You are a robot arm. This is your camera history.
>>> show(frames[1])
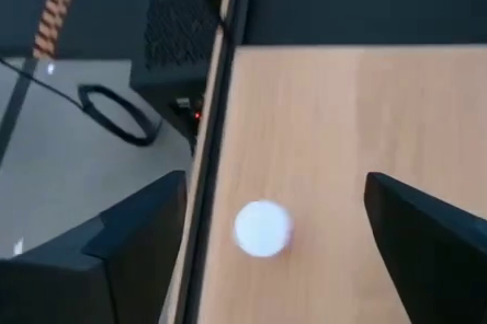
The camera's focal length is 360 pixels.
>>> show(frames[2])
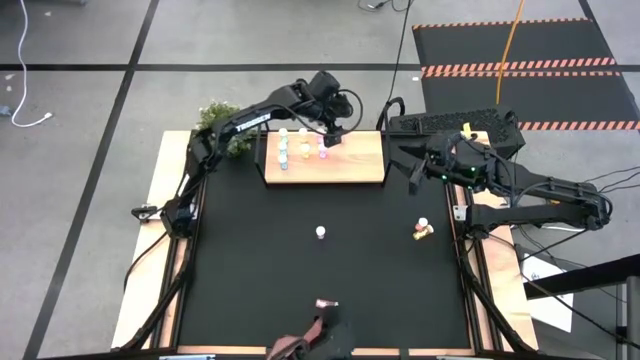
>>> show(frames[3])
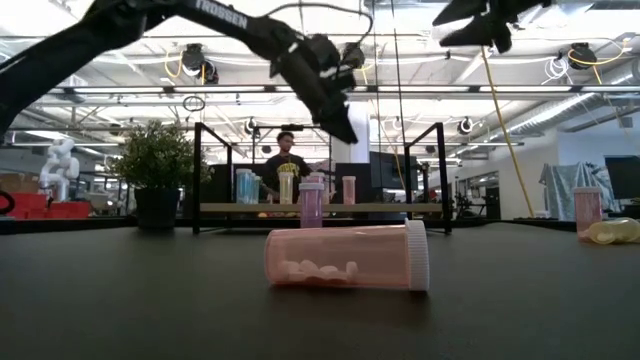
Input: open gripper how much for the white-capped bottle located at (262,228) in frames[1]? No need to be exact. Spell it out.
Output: Twenty-eight millimetres
